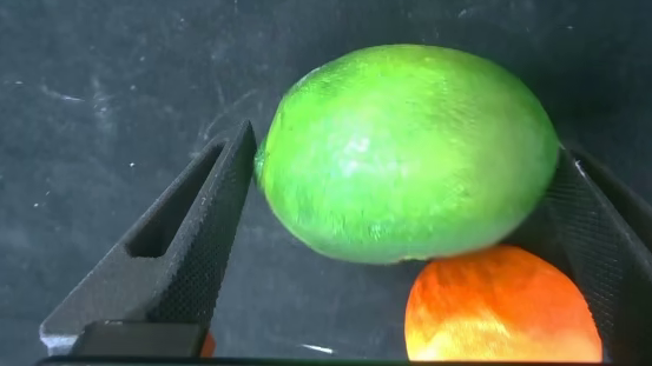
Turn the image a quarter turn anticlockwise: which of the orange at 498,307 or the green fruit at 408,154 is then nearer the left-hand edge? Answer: the green fruit
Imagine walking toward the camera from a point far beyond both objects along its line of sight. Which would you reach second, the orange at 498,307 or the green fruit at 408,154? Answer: the green fruit
